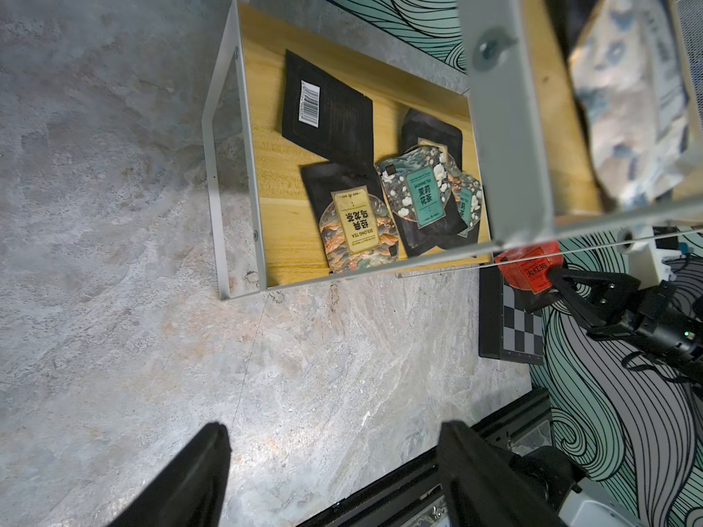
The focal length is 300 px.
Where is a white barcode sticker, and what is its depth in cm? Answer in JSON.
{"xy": [309, 99], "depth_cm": 23.5}
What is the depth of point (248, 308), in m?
0.356
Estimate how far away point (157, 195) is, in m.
0.316
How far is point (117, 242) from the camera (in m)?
0.293
